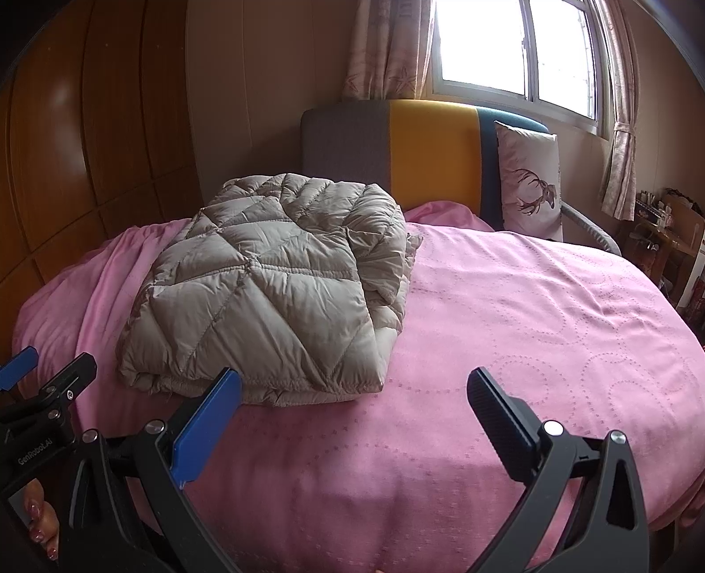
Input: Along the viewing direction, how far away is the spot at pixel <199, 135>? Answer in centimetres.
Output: I'd estimate 136.2 cm.
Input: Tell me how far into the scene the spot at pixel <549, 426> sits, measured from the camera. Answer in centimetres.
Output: Its depth is about 6.1 cm.
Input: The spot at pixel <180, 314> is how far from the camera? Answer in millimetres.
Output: 172 mm or so.
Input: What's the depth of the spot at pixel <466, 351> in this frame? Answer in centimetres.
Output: Approximately 26.4 cm.
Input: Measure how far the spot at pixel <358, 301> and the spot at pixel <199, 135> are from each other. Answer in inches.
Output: Roughly 71.4 in.
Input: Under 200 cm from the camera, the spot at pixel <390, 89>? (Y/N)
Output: Y
